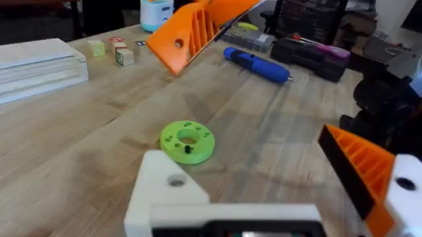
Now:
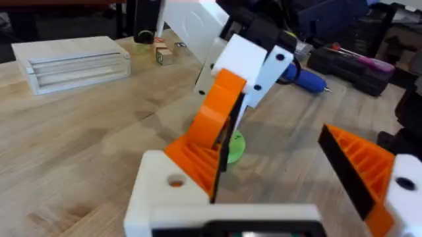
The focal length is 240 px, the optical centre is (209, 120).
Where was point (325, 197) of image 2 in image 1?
[295, 185]
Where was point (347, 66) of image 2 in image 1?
[307, 55]
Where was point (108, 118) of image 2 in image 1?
[66, 128]
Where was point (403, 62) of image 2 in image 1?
[358, 48]
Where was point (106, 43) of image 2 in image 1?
[58, 46]
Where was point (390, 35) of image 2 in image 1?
[345, 23]
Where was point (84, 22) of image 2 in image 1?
[36, 24]
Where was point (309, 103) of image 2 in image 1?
[275, 93]
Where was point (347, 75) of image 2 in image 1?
[308, 63]
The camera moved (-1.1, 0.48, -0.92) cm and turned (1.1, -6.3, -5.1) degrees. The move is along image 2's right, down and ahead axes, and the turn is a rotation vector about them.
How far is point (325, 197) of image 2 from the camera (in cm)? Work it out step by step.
Same point in image 1: (295, 185)
Lens distortion: small
With the camera's turn undone = (295, 185) rotated by (-1.1, 6.3, 5.1) degrees = (320, 202)
Disparity in x = 320 − 325 = -5 px, too small to triangulate
Depth by eye ≈ 36.6 cm
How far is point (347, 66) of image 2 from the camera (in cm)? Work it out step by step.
Same point in image 1: (307, 55)
Lens distortion: small
With the camera's turn undone = (307, 55) rotated by (-1.1, 6.3, 5.1) degrees = (344, 67)
Disparity in x = 344 − 347 = -3 px, too small to triangulate
Depth by eye ≈ 72.9 cm
